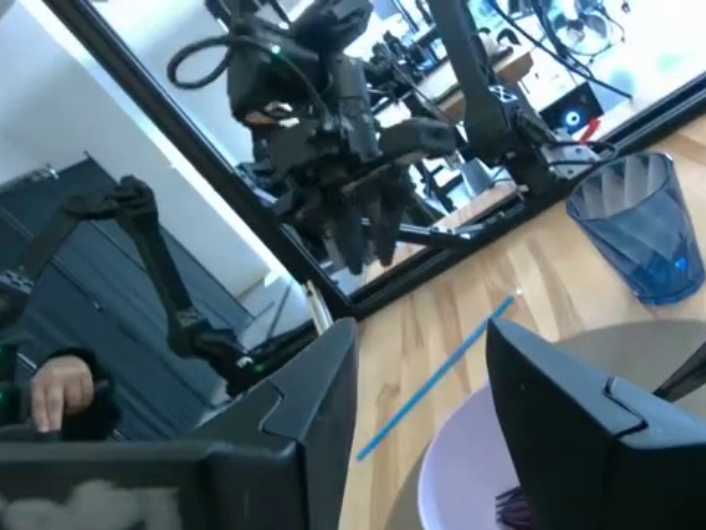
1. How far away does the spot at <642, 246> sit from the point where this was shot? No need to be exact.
around 37 centimeters
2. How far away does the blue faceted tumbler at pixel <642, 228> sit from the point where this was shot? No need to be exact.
around 36 centimeters
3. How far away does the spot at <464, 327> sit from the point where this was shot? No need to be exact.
around 58 centimeters
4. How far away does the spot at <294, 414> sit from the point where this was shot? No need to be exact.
around 7 centimeters
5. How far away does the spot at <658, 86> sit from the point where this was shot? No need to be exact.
around 67 centimeters
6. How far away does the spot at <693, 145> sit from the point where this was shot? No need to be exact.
around 54 centimeters
